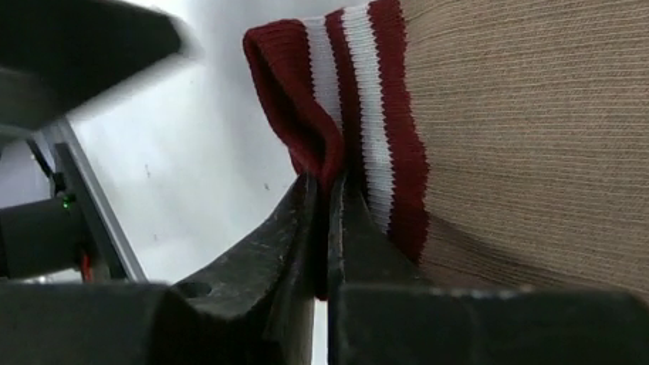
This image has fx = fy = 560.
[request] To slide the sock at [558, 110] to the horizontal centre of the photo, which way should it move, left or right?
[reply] Left.
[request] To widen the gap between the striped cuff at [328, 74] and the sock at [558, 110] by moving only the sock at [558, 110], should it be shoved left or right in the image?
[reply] Right.
